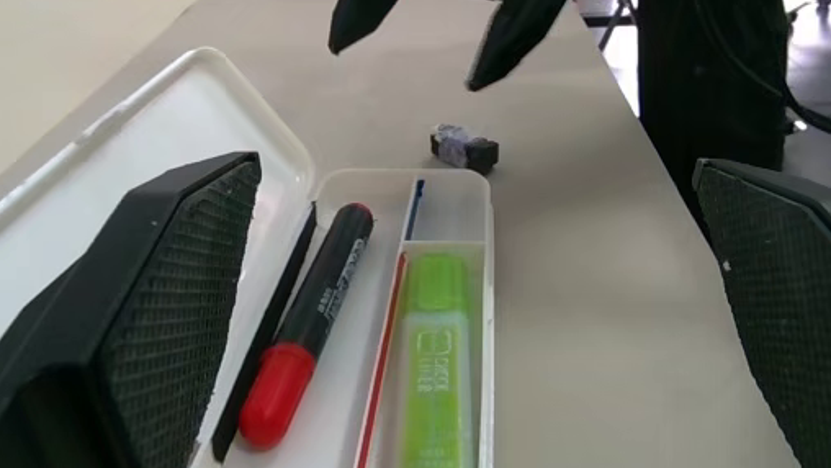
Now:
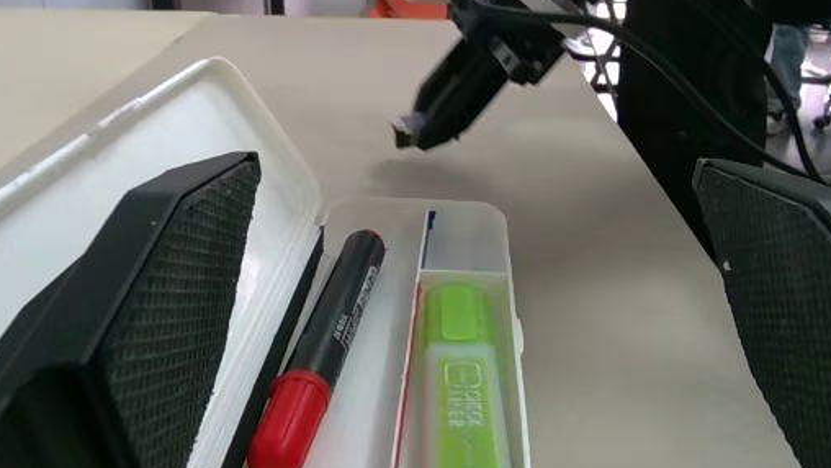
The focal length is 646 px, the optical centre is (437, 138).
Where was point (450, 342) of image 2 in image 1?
[425, 312]
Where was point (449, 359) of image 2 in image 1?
[422, 328]
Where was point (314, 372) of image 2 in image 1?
[300, 345]
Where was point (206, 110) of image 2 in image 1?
[197, 99]
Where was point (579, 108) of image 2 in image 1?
[579, 58]
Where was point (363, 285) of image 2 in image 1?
[349, 258]
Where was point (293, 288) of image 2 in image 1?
[286, 262]
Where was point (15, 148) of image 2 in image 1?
[35, 132]
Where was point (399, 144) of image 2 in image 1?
moved
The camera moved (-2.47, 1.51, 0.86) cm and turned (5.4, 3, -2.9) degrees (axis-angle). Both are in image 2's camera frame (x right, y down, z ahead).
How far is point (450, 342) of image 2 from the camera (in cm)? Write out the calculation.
In image 1: (425, 312)
Lens distortion: small
Corrected for the turn = (425, 312) rotated by (-5.4, -3, 2.9) degrees = (380, 378)
Disparity in x = 380 - 450 = -70 px
Pixels from centre = 380 - 437 = -57 px
Depth = (focal length * move right - pixels from centre * move ahead) / disparity = (646 * (-2.47) - (-57) * 0.86) / (-70) = (-1595.62 - (-49.02)) / (-70) = -1546.6 / (-70) = 22.1 cm
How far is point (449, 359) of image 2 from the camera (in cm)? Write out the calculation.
In image 1: (422, 328)
Lens distortion: small
Corrected for the turn = (422, 328) rotated by (-5.4, -3, 2.9) degrees = (375, 395)
Disparity in x = 375 - 449 = -74 px
Pixels from centre = 375 - 437 = -62 px
Depth = (focal length * move right - pixels from centre * move ahead) / disparity = (646 * (-2.47) - (-62) * 0.86) / (-74) = (-1595.62 - (-53.32)) / (-74) = -1542.3 / (-74) = 20.8 cm
